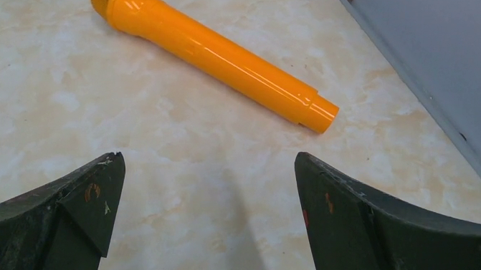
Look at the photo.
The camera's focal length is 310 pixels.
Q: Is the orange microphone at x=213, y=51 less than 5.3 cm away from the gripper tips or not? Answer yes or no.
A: no
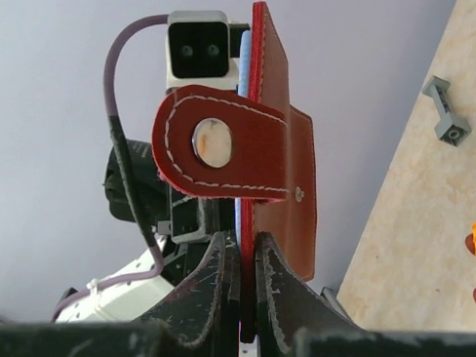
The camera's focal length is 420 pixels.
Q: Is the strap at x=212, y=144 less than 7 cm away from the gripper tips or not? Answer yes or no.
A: yes
